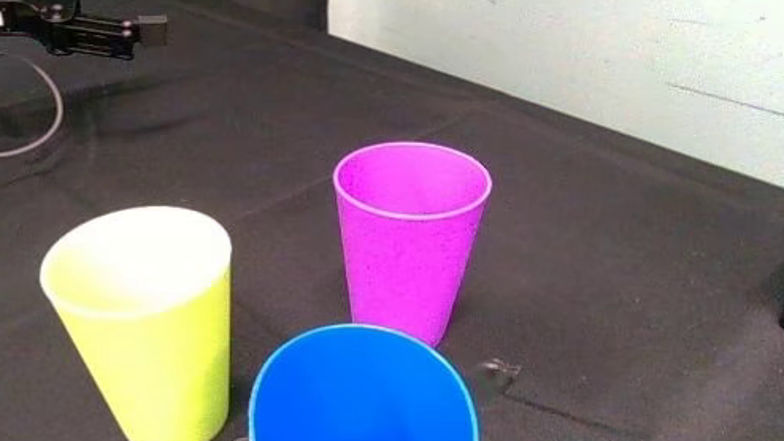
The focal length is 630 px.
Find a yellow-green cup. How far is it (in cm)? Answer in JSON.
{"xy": [138, 279], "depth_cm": 24.2}
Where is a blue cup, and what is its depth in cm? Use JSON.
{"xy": [364, 422], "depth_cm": 18.8}
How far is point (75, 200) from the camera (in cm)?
40.2
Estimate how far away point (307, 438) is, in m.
0.189
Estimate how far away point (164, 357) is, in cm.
20.4
